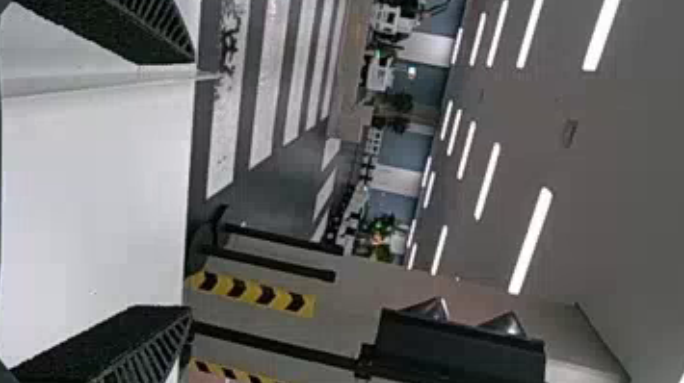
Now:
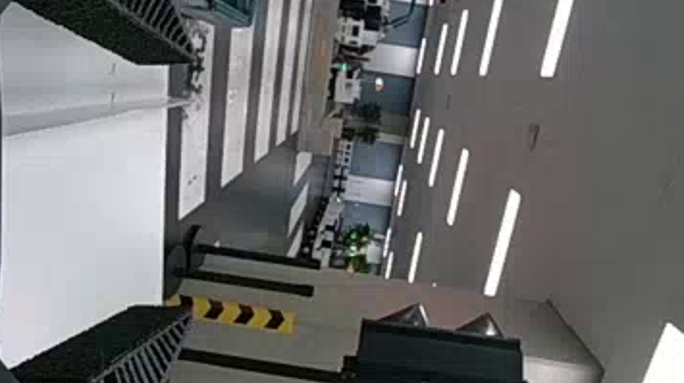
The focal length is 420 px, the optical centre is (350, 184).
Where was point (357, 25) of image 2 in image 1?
[393, 12]
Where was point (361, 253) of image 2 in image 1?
[385, 242]
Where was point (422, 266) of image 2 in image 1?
[446, 259]
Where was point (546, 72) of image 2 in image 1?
[588, 66]
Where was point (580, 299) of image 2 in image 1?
[610, 304]
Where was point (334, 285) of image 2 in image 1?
[356, 273]
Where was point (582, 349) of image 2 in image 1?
[609, 356]
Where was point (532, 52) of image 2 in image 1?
[575, 46]
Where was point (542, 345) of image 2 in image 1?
[567, 349]
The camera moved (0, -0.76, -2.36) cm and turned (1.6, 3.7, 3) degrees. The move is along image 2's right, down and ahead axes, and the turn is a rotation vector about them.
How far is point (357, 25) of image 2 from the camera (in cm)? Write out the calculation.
Match in image 1: (393, 12)
Lens distortion: small
Without the rotation = (393, 12) rotated by (-1.6, -3.7, -3) degrees = (357, 25)
Parallax in x = 357 − 357 = 0 px, too small to triangulate
Depth ≈ 884.0 cm
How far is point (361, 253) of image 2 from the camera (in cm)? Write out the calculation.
Match in image 1: (385, 242)
Lens distortion: small
Without the rotation = (385, 242) rotated by (-1.6, -3.7, -3) degrees = (361, 253)
Parallax in x = 361 − 361 = 0 px, too small to triangulate
Depth ≈ 1135.7 cm
